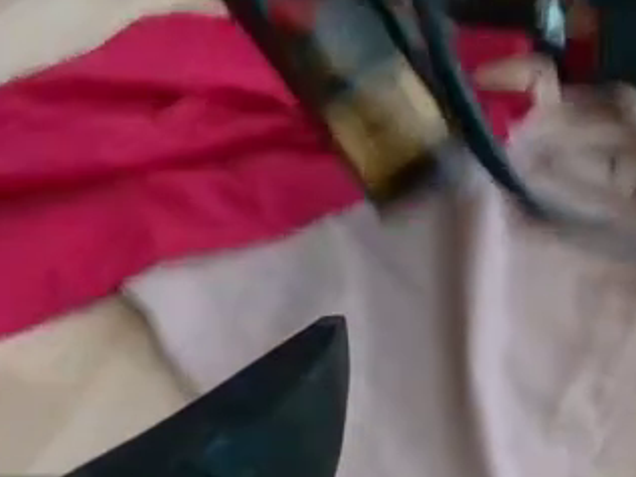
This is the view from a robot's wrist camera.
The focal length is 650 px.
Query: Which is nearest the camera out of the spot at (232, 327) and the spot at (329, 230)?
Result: The spot at (232, 327).
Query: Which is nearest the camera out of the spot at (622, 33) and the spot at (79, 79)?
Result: The spot at (622, 33).
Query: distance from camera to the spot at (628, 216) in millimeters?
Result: 378 mm.
